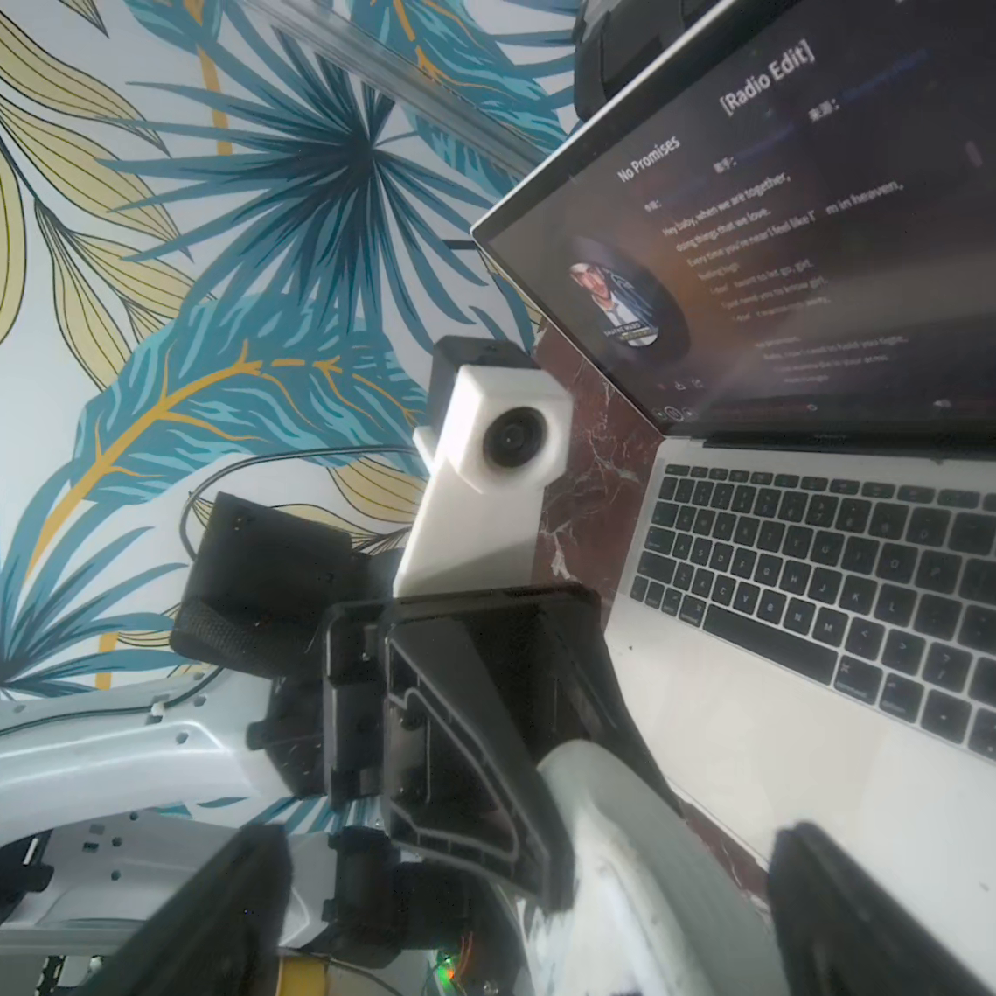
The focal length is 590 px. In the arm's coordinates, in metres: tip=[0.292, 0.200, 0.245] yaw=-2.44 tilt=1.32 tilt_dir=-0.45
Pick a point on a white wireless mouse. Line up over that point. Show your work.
White wireless mouse: pixel (644, 891)
Going straight down, the gripper lands at: (652, 867)
Error right in the picture ≈ 0.000 m
Error up in the picture ≈ -0.004 m
Picture right, in the arm's axes = (cos(yaw), sin(yaw)) = (cos(-2.44), sin(-2.44)) = (-0.764, -0.645)
Picture up, in the arm's axes = (-sin(yaw), cos(yaw)) = (0.645, -0.764)
Move = error right × picture right + error up × picture up = 0.000 × (-0.764, -0.645) + (-0.004) × (0.645, -0.764) = (-0.003, 0.003) m
Goal = tip + move = (0.292, 0.200) + (-0.003, 0.003) = (0.289, 0.203) m
Distance to move = √((-0.003)² + 0.003²) = 0.004 m
Lined up to begin with (within 0.02 m)? 0.004 < 0.02, so yes
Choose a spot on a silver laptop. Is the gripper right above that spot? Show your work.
Silver laptop: pixel (878, 817)
Going straight down, the gripper lands at: (652, 867)
Error right in the picture ≈ -0.069 m, ignoring height (the point only appears right of the landing spot because of the viewpoint)
Error up in the picture ≈ 0.040 m
Picture right, in the arm's axes = (cos(yaw), sin(yaw)) = (cos(-2.44), sin(-2.44)) = (-0.764, -0.645)
Picture up, in the arm's axes = (-sin(yaw), cos(yaw)) = (0.645, -0.764)
Move = error right × picture right + error up × picture up = -0.069 × (-0.764, -0.645) + 0.040 × (0.645, -0.764) = (0.079, 0.014) m
Goal = tip + move = (0.292, 0.200) + (0.079, 0.014) = (0.371, 0.214) m
Distance to move = √(0.079² + 0.014²) = 0.080 m
Lined up (within 0.02 m)? 0.080 ≥ 0.02, so no
